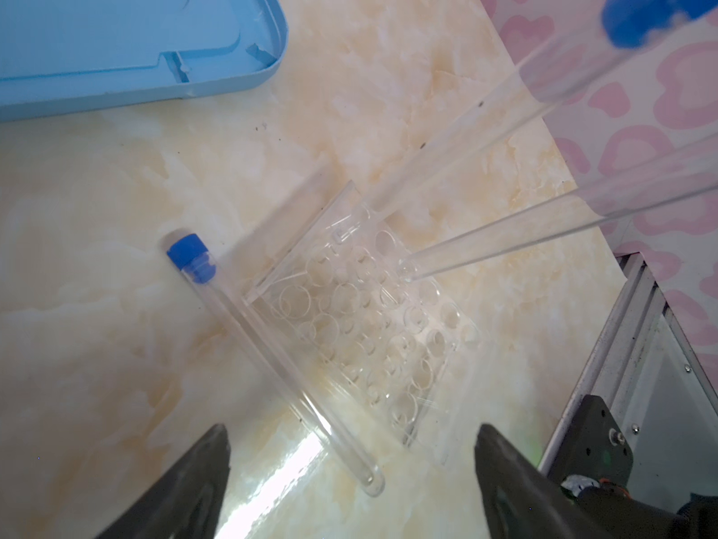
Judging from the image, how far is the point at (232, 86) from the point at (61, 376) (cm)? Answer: 15.5 centimetres
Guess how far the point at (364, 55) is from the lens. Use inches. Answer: 9.1 inches
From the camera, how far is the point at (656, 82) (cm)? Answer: 31.5 centimetres
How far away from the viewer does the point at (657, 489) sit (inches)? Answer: 11.7 inches
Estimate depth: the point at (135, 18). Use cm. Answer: 15.2 centimetres
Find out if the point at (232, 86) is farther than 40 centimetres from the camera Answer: no
